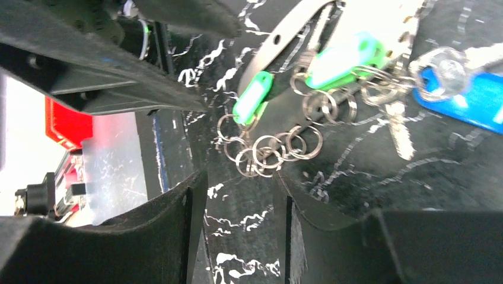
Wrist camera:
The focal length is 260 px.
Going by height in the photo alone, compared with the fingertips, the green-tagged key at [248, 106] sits higher.
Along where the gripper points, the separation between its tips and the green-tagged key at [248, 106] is 77 mm.
